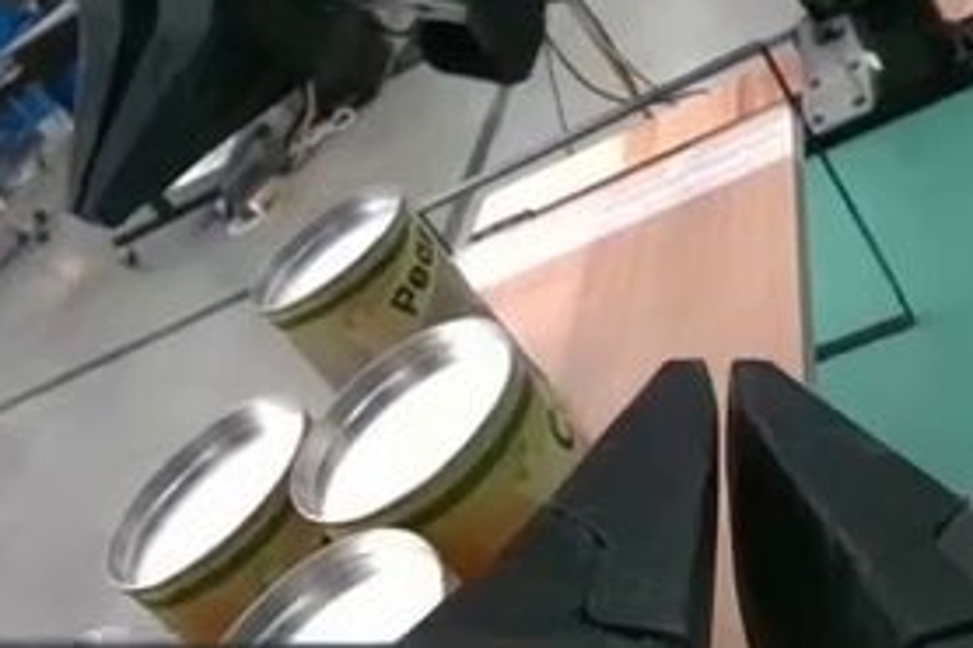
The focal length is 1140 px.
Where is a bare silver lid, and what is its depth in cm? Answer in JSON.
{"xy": [197, 502], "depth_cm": 31.2}
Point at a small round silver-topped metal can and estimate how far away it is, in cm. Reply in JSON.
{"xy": [362, 285], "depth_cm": 39.2}
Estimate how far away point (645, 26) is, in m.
3.369
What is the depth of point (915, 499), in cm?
7.5
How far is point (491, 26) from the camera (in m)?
0.296
